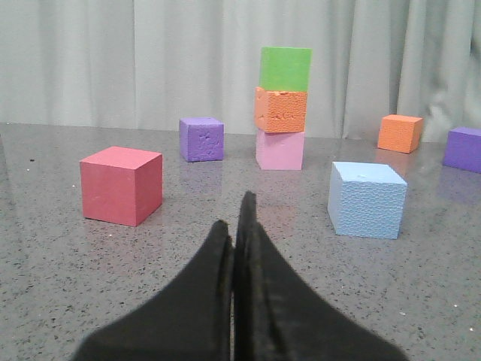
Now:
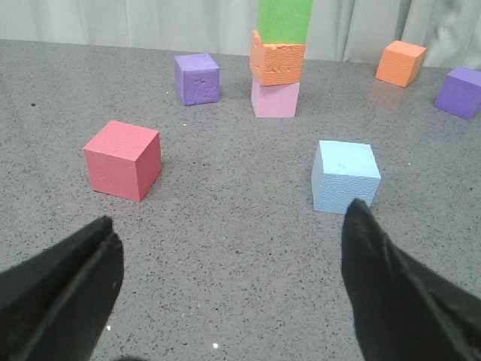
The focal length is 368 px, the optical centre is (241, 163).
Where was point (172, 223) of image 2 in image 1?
[172, 243]
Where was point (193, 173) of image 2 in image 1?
[197, 206]
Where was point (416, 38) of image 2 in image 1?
[411, 113]
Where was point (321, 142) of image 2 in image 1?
[335, 164]
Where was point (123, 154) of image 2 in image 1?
[122, 165]
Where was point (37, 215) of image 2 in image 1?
[15, 236]
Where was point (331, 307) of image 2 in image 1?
[376, 319]
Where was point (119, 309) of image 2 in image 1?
[100, 319]
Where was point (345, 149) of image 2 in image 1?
[362, 166]
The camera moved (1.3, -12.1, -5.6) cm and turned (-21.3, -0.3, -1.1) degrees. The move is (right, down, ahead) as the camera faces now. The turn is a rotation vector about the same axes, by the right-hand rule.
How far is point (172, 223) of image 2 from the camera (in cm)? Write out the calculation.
Match in image 1: (172, 243)
Lens distortion: small
Without the rotation = (172, 243) rotated by (21.3, 0.3, 1.1) degrees = (174, 103)
Shift in y = 103 − 223 = -120 px
Pixels from centre = 103 − 163 = -60 px
Depth = (focal length × move down − pixels from centre × move ahead) ÷ shift = (368 × (-12.1) − (-60) × (-5.6)) ÷ (-120) = (-4452.8 − 336) ÷ (-120) = -4788.8 ÷ (-120) = 39.9 cm
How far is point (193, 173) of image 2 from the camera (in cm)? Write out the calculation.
Match in image 1: (197, 206)
Lens distortion: small
Without the rotation = (197, 206) rotated by (21.3, 0.3, 1.1) degrees = (198, 66)
Shift in y = 66 − 173 = -107 px
Pixels from centre = 66 − 163 = -97 px
Depth = (focal length × move down − pixels from centre × move ahead) ÷ shift = (368 × (-12.1) − (-97) × (-5.6)) ÷ (-107) = (-4452.8 − 543.2) ÷ (-107) = -4996 ÷ (-107) = 46.7 cm
